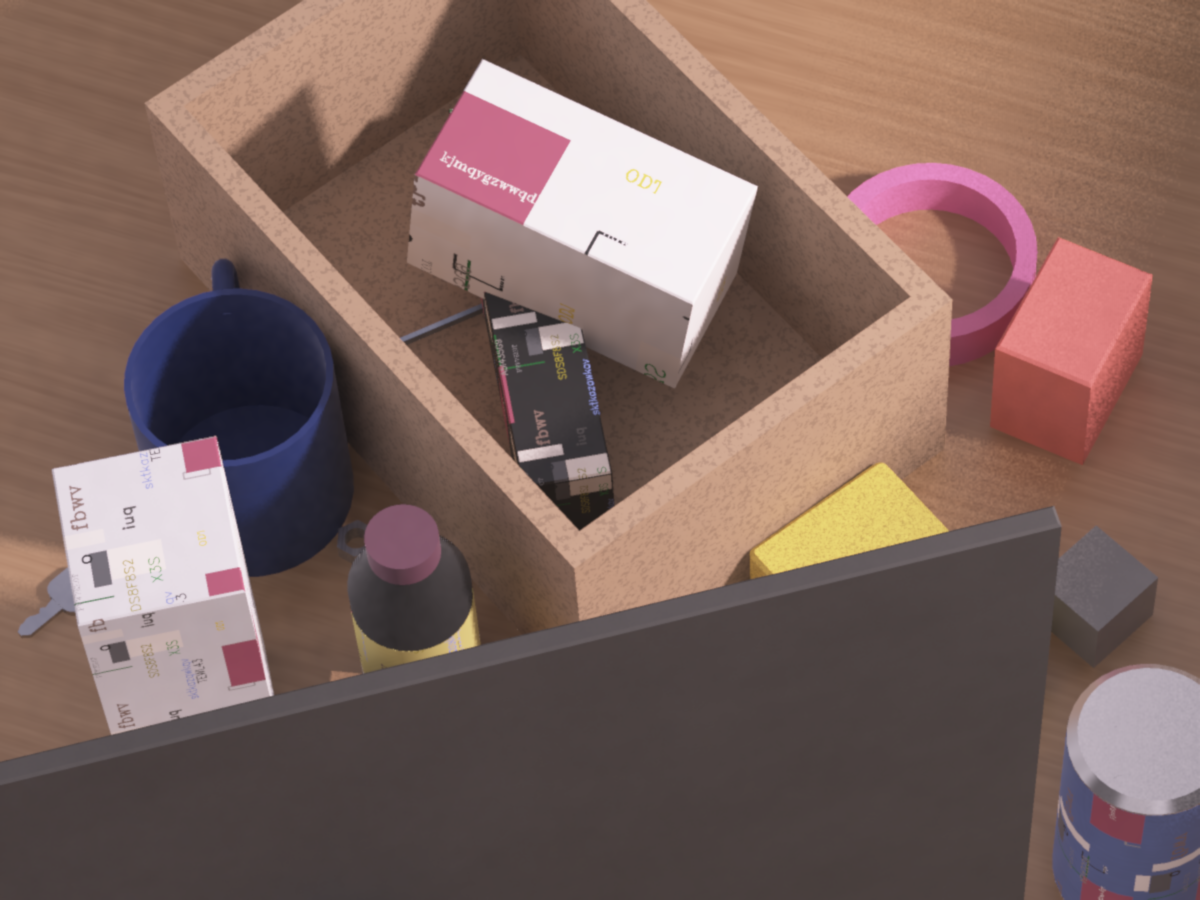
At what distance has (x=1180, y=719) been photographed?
165.1 centimetres

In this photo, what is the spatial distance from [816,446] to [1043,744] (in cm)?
15.9

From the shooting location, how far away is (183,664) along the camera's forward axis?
5.497 ft

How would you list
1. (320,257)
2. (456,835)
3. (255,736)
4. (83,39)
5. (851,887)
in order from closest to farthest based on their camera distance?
(255,736) → (456,835) → (851,887) → (320,257) → (83,39)

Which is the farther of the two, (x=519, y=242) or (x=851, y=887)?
(x=519, y=242)

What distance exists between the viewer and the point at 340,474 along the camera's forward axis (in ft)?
5.997

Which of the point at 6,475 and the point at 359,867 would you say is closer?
the point at 359,867

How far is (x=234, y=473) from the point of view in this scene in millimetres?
1767

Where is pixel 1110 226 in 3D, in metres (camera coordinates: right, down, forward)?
(0.231, -0.101, 1.918)

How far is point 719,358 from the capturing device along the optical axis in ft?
6.191

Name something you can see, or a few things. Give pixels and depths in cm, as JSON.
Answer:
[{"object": "box", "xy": [579, 221], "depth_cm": 178.5}]

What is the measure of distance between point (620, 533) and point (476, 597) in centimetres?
14.3

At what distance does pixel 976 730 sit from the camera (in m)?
1.442

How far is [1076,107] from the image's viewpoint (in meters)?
1.953

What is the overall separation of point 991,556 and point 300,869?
25.4cm

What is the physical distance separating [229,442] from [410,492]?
9.2 centimetres

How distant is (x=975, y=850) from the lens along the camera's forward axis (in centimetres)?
152.4

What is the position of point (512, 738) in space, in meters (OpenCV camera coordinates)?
(-0.028, 0.093, 1.362)
